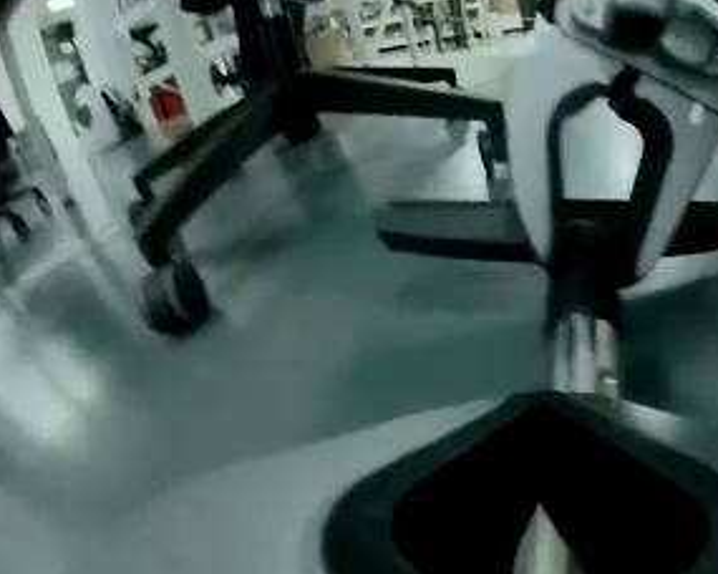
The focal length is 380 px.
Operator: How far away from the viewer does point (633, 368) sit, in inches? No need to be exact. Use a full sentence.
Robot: Seen from the camera, point (633, 368) lies at a depth of 7 inches.
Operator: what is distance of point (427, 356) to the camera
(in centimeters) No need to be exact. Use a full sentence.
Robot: Point (427, 356) sits 24 centimeters from the camera.
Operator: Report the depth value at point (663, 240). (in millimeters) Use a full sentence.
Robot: The range from the camera to point (663, 240) is 139 millimeters.
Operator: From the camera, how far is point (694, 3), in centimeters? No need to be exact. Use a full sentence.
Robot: The distance between the lens and point (694, 3) is 8 centimeters.
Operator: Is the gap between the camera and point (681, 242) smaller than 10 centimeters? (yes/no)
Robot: no
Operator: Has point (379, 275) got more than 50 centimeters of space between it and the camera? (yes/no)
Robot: no
